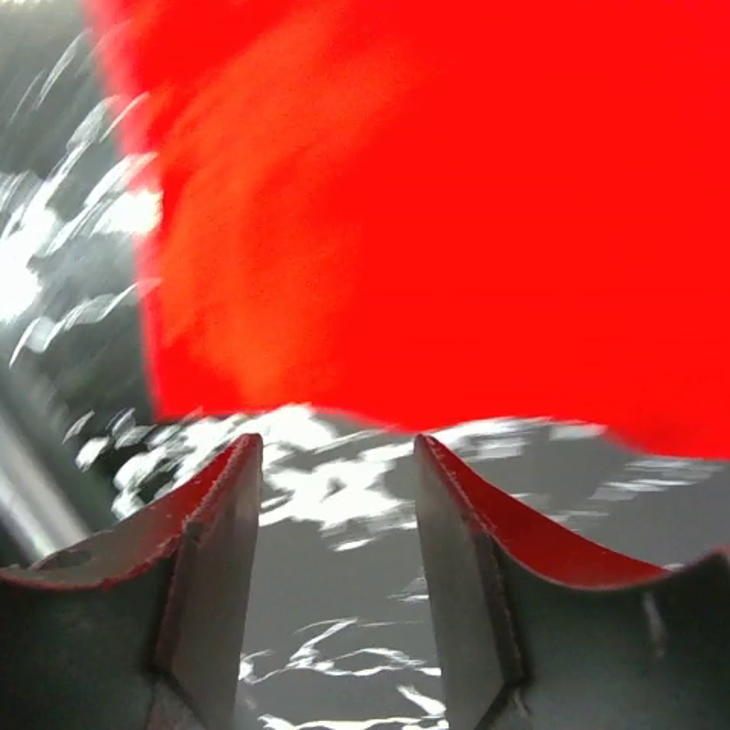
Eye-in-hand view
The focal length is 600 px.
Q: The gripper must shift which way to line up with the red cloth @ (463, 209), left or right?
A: right
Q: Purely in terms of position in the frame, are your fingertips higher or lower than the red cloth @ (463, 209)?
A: lower
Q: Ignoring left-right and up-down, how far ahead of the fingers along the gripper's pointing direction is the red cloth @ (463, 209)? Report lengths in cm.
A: 6.6 centimetres
